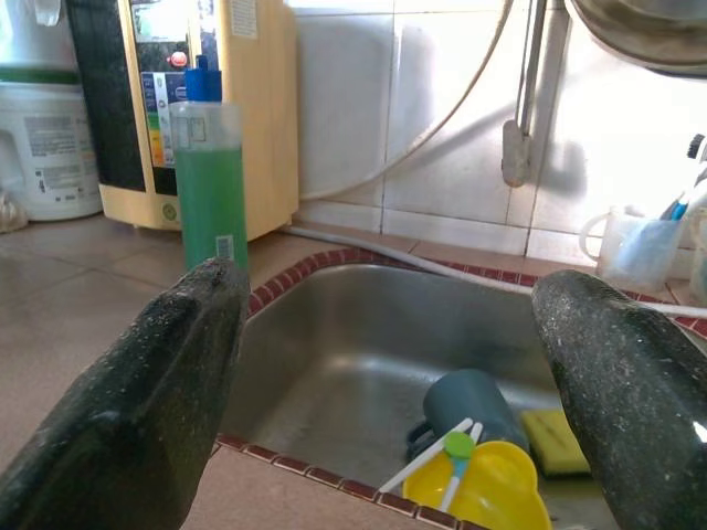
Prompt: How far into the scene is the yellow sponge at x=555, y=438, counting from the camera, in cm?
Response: Around 44.2 cm.

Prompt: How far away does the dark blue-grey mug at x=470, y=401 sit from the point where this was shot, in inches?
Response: That's 16.8 in.

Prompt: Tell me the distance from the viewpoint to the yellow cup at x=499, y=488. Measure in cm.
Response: Looks like 33.9 cm.

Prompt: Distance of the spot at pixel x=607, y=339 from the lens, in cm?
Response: Somewhere near 7.5 cm.

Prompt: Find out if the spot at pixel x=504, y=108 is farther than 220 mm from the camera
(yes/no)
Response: Yes.

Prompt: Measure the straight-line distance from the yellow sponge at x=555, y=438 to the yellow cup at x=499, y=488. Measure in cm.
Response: It's about 13.6 cm.

